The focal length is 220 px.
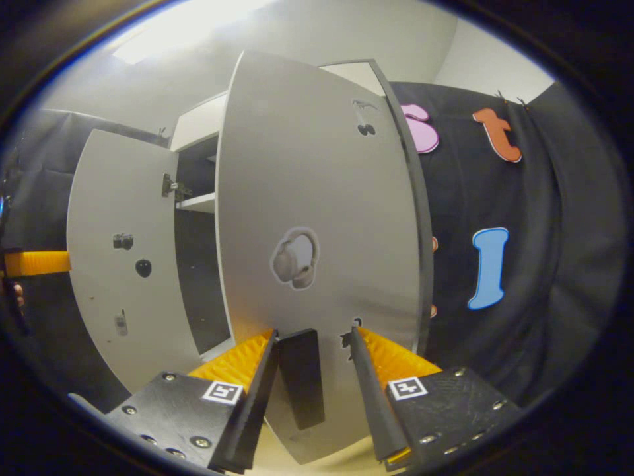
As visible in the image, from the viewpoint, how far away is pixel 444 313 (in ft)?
1.742

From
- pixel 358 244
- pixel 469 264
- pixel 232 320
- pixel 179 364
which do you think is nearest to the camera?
pixel 232 320

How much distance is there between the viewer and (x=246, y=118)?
0.137 meters

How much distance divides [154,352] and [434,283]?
72.0 centimetres

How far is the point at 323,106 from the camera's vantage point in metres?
0.185

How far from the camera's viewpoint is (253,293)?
134 millimetres

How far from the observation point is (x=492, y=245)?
0.474m

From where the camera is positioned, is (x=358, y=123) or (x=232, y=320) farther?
(x=358, y=123)

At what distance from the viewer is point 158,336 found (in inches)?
11.54

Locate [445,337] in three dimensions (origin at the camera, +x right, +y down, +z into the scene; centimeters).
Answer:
(42.3, 36.4, 53.1)

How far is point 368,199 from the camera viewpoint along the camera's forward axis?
20.9 cm

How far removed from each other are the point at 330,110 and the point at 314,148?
0.070 meters

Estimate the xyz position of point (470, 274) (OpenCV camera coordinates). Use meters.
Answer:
(0.455, 0.119, 0.501)

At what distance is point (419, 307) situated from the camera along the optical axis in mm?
257

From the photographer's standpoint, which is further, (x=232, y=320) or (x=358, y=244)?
(x=358, y=244)

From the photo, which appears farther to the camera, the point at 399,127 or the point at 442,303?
the point at 442,303

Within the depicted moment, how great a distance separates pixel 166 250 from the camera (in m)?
0.368

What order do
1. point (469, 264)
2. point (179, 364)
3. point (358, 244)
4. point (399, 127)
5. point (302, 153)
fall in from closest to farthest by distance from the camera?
point (302, 153) → point (358, 244) → point (399, 127) → point (179, 364) → point (469, 264)

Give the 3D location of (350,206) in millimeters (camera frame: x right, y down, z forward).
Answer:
(31, -33, 192)

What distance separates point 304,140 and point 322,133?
2.6 centimetres

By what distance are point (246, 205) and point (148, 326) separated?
0.376 metres

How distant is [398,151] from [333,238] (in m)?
0.187

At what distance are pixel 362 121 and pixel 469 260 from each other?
0.532m
